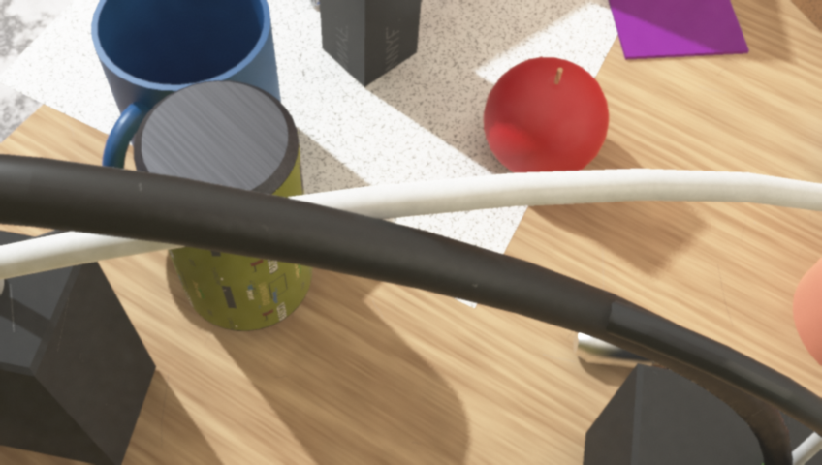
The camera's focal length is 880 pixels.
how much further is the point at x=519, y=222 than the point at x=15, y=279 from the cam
16.8 centimeters.
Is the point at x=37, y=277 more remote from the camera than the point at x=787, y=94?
No.
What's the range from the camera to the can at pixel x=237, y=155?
35.0 centimeters.
